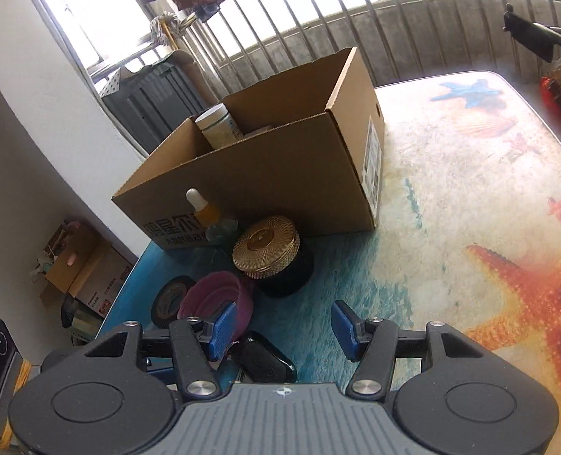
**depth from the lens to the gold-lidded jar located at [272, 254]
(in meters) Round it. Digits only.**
0.20

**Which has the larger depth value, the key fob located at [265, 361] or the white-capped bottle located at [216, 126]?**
white-capped bottle

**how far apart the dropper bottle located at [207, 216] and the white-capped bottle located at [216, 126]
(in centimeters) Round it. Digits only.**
20

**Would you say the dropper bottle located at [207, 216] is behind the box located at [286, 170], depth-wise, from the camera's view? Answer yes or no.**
Yes.

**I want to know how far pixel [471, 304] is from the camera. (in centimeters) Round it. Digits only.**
14

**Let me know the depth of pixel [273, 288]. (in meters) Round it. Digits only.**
0.22

